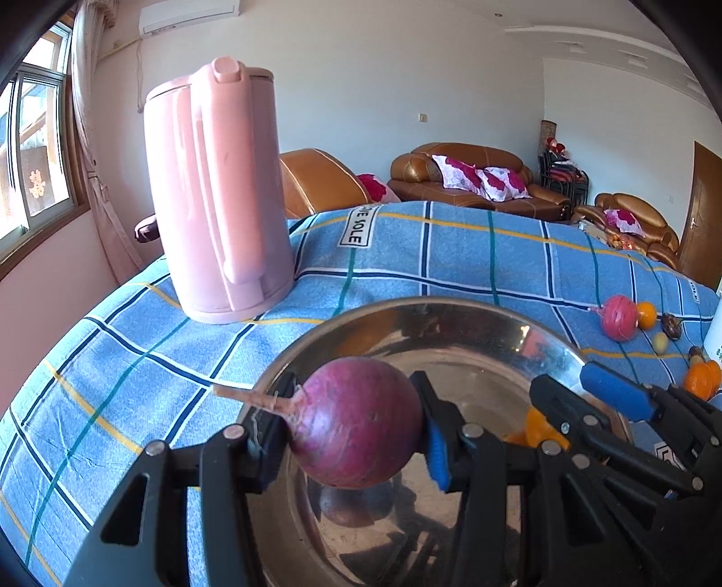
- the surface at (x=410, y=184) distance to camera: 2.2 m
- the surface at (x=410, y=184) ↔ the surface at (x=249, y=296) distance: 2.3 m
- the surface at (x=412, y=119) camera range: 2.2 m
